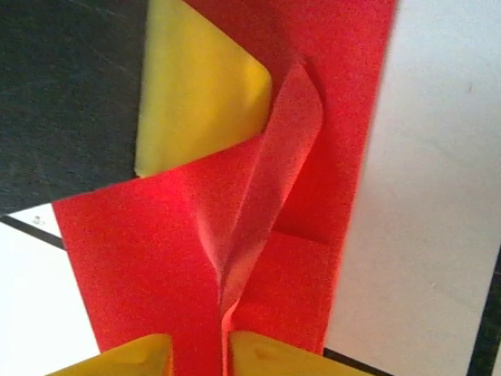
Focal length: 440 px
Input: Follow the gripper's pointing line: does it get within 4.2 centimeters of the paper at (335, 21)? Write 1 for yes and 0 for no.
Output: 0
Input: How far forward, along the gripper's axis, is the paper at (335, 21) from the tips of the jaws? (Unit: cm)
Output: 4.2 centimeters
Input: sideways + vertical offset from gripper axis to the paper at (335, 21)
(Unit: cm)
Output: right: 3.2 centimeters; up: 6.2 centimeters
